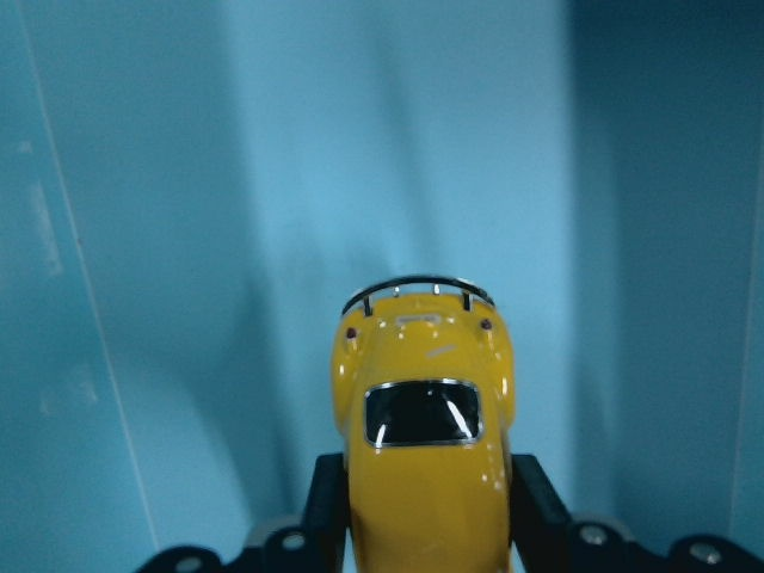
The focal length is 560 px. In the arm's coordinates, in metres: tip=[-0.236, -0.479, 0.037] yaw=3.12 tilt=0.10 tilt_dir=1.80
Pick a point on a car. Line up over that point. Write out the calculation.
Car: pixel (423, 361)
Spot straight below the gripper: (425, 486)
Offset right in the image ≈ -0.002 m
Offset up in the image ≈ 0.045 m
Image right, in the arm's axes = (cos(yaw), sin(yaw)) = (cos(3.12), sin(3.12)) = (-1.000, 0.022)
Image up, in the arm's axes = (-sin(yaw), cos(yaw)) = (-0.022, -1.000)
Move = offset right * image right + offset up * image up = -0.002 * (-1.000, 0.022) + 0.045 * (-0.022, -1.000) = (0.001, -0.045) m
Goal = tip + move = (-0.236, -0.479) + (0.001, -0.045) = (-0.235, -0.524) m
Distance to move = sqrt(0.001^2 + (-0.045)^2) = 0.045 m
Already lined up (within 0.02 m)? 0.045 >= 0.02, so no
